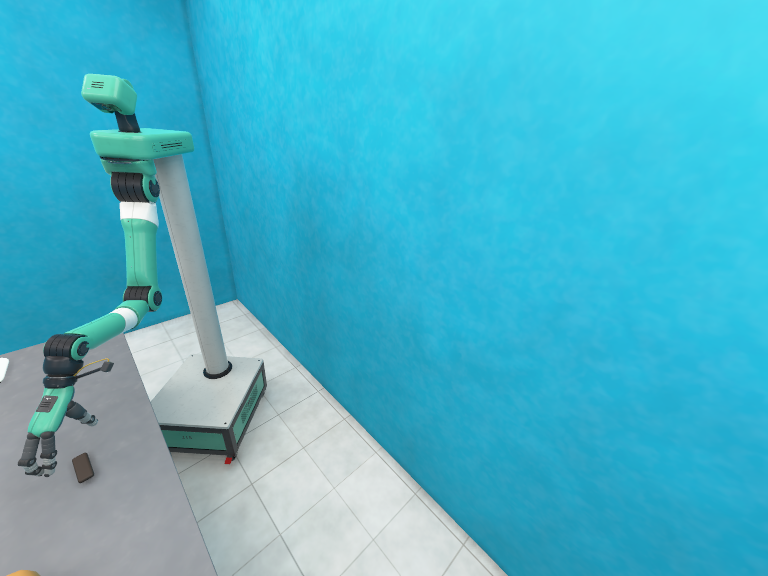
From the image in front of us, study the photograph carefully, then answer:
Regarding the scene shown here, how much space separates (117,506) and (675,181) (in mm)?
1550

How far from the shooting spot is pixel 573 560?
3.548ft

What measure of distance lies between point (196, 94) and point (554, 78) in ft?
8.147

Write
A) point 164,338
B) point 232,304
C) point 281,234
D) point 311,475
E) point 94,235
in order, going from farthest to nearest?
1. point 232,304
2. point 164,338
3. point 94,235
4. point 281,234
5. point 311,475

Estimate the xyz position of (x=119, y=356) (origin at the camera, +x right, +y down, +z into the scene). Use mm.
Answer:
(-1115, 289, 1303)

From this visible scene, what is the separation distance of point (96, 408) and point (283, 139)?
4.625 feet

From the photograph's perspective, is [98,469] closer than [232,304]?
Yes

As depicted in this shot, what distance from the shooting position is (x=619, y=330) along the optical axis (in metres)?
0.776

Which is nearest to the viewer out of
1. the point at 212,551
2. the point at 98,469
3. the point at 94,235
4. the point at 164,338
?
the point at 98,469

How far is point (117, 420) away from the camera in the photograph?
104.9 centimetres

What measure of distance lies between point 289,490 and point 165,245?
2069 mm

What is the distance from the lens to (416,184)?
43.17 inches

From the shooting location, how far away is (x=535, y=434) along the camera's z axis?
1.043m

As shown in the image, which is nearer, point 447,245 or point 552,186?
point 552,186

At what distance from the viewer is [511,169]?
2.789 ft

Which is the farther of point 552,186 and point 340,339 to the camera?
point 340,339

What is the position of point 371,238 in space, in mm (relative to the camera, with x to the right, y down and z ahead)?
(-55, -217, 1356)

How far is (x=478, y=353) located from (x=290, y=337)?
1653 mm

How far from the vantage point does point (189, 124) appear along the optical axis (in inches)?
89.43

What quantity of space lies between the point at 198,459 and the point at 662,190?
222.3cm

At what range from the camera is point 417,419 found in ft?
4.926

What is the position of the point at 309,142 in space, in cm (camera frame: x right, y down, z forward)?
(-35.6, -69.6, 147.8)

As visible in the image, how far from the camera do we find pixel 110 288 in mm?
2334
